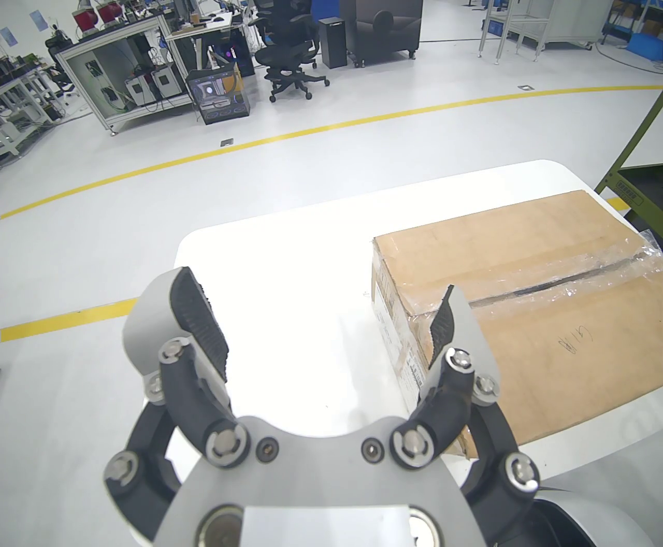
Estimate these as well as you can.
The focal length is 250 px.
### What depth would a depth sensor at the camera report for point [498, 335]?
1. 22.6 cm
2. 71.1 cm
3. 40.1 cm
1

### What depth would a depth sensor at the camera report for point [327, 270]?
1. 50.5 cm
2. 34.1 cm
1

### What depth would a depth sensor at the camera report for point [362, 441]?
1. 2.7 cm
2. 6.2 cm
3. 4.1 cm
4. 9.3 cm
2

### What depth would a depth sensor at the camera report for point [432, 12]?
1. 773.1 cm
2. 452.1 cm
2

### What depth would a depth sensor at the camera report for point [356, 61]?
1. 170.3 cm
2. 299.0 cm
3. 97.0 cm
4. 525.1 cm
2

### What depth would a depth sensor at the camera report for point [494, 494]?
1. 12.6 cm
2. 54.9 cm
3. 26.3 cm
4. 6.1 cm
4

